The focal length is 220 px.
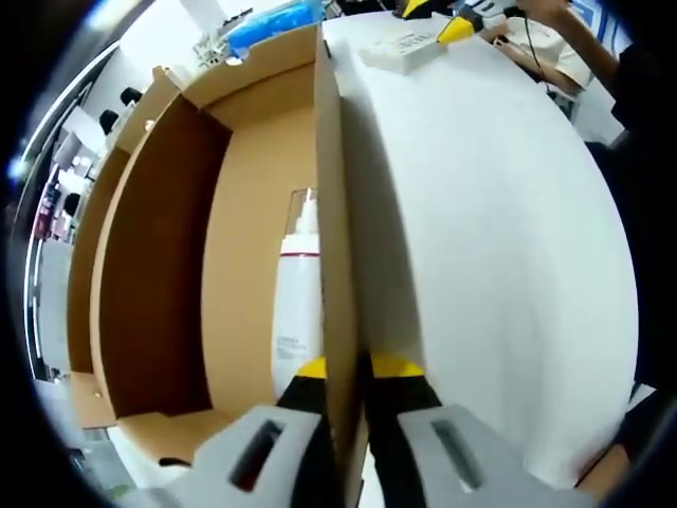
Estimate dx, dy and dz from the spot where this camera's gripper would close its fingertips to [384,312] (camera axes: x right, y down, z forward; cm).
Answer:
(2.0, -1.6, 0.6)

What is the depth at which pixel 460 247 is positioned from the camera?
132 mm

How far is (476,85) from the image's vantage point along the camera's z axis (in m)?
0.170

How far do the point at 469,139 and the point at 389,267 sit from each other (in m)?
0.130

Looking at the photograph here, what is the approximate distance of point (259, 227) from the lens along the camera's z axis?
0.163 meters

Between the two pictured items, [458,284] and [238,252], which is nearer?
[458,284]

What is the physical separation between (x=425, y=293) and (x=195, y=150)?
248mm

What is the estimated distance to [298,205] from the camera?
0.428 feet

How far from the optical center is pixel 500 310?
11.6 centimetres

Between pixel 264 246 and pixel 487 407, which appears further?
pixel 264 246

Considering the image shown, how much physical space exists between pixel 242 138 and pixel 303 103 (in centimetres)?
7.7

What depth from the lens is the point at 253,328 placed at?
0.141 metres

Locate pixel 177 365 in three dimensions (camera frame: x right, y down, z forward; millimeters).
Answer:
(-146, 90, 123)

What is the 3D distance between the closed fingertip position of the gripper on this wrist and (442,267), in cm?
7.2

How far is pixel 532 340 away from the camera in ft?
0.345

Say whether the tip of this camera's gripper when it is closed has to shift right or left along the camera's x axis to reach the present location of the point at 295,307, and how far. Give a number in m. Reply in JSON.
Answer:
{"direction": "left", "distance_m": 0.027}

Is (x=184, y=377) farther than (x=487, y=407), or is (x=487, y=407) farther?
(x=184, y=377)

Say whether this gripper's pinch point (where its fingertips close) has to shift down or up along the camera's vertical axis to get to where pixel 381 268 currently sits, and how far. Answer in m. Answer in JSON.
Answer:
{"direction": "up", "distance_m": 0.043}

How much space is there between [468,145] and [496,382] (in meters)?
0.177

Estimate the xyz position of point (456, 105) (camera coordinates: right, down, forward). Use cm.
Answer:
(9.9, -14.6, 16.5)

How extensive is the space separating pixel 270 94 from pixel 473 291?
24.5 centimetres

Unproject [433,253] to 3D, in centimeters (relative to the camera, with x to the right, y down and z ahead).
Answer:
(4.9, -0.1, 13.4)

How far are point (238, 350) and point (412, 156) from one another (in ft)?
0.644

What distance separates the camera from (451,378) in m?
0.112

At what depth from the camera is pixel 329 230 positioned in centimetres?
8.8
